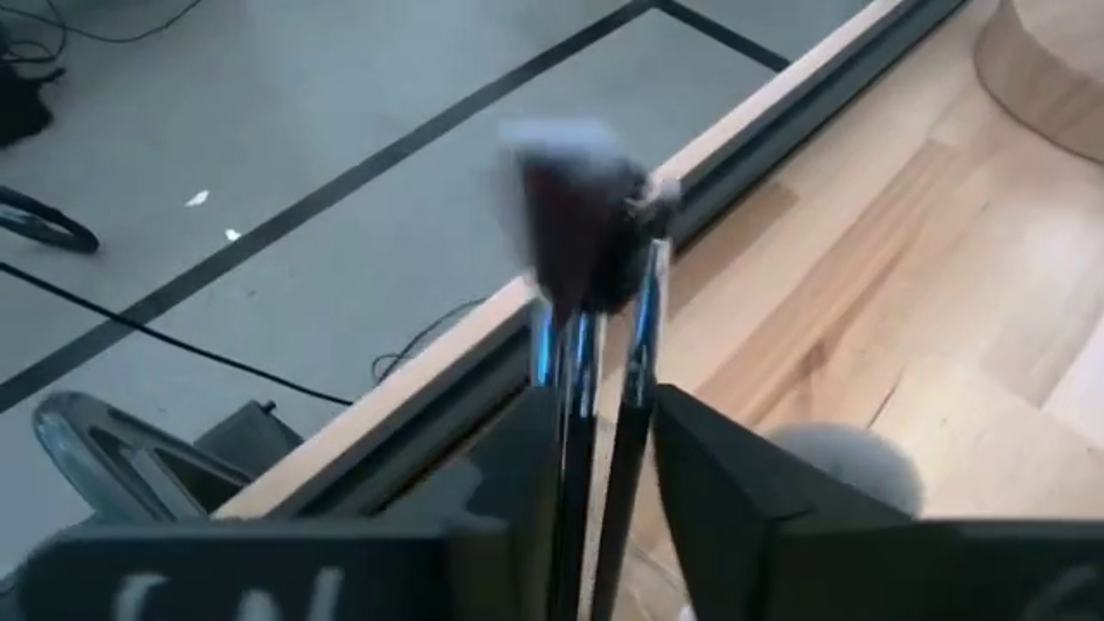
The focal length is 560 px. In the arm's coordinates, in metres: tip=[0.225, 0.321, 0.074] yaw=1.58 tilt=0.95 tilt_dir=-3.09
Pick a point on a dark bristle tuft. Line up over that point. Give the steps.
Dark bristle tuft: pixel (575, 218)
Where the gripper would land: (608, 412)
Error right in the image ≈ -0.005 m
Error up in the image ≈ 0.015 m
Image right, in the arm's axes = (cos(yaw), sin(yaw)) = (cos(1.58), sin(1.58)) = (-0.009, 1.000)
Image up, in the arm's axes = (-sin(yaw), cos(yaw)) = (-1.000, -0.009)
Move = error right * image right + error up * image up = -0.005 * (-0.009, 1.000) + 0.015 * (-1.000, -0.009) = (-0.015, -0.005) m
Goal = tip + move = (0.225, 0.321) + (-0.015, -0.005) = (0.210, 0.316) m
Distance to move = sqrt((-0.015)^2 + (-0.005)^2) = 0.016 m
Already lined up (within 0.02 m)? 0.016 < 0.02, so yes
